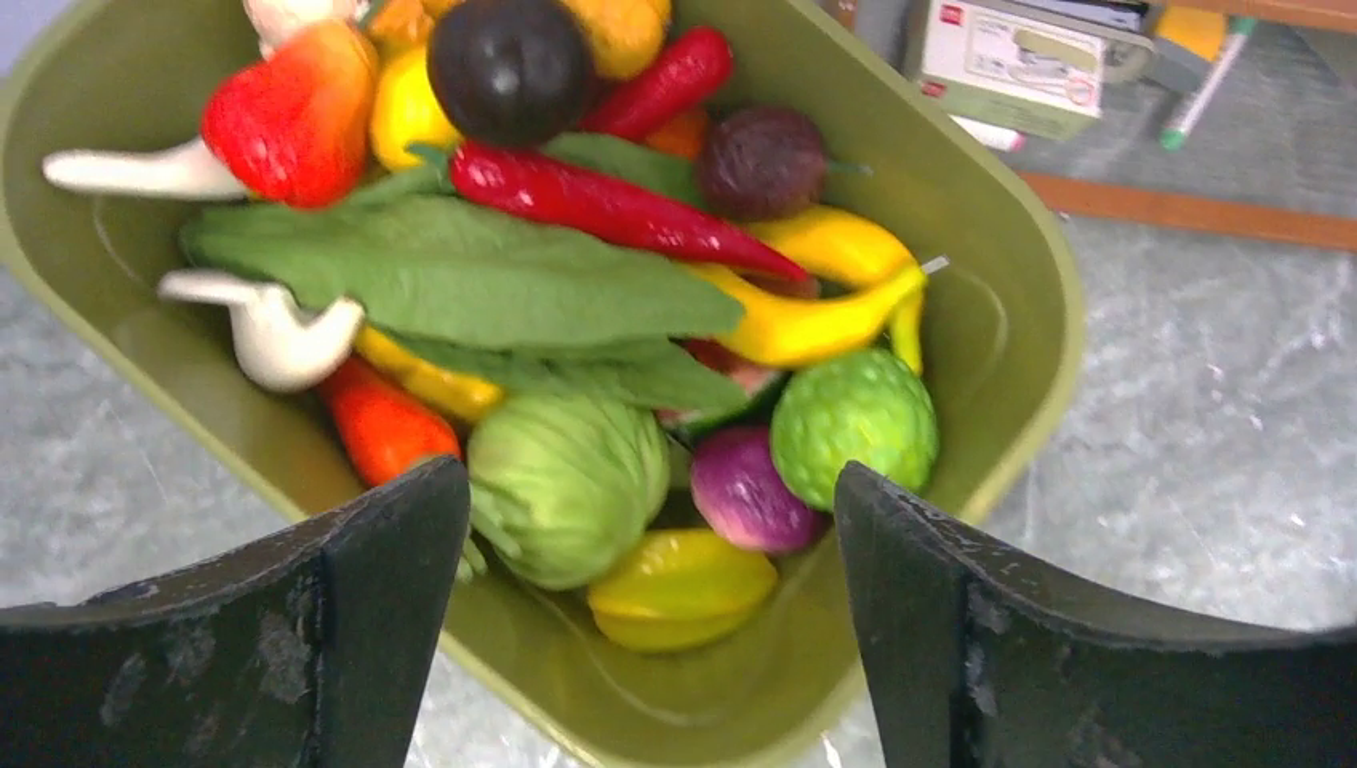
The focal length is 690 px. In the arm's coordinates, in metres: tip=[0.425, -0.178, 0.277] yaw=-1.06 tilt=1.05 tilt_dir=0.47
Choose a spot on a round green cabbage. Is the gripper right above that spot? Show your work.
Round green cabbage: at (567, 452)
Spot straight below the gripper: (638, 483)
Offset right in the image ≈ -0.031 m
Offset up in the image ≈ 0.013 m
Image right, in the arm's axes = (cos(yaw), sin(yaw)) = (cos(-1.06), sin(-1.06)) = (0.489, -0.872)
Image up, in the arm's axes = (-sin(yaw), cos(yaw)) = (0.872, 0.489)
Move = offset right × image right + offset up × image up = -0.031 × (0.489, -0.872) + 0.013 × (0.872, 0.489) = (-0.004, 0.033) m
Target = tip + move = (0.425, -0.178) + (-0.004, 0.033) = (0.421, -0.145) m
Distance to move = √((-0.004)² + 0.033²) = 0.033 m
Lined up (within 0.02 m)? 0.033 ≥ 0.02, so no
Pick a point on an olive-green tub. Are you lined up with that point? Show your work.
Olive-green tub: at (727, 704)
Spot straight below the gripper: (638, 483)
Offset right in the image ≈ 0.037 m
Offset up in the image ≈ -0.091 m
Image right, in the arm's axes = (cos(yaw), sin(yaw)) = (cos(-1.06), sin(-1.06)) = (0.489, -0.872)
Image up, in the arm's axes = (-sin(yaw), cos(yaw)) = (0.872, 0.489)
Move = offset right × image right + offset up × image up = 0.037 × (0.489, -0.872) + (-0.091) × (0.872, 0.489) = (-0.061, -0.077) m
Target = tip + move = (0.425, -0.178) + (-0.061, -0.077) = (0.364, -0.255) m
Distance to move = √((-0.061)² + (-0.077)²) = 0.098 m
Lined up (within 0.02 m)? 0.098 ≥ 0.02, so no
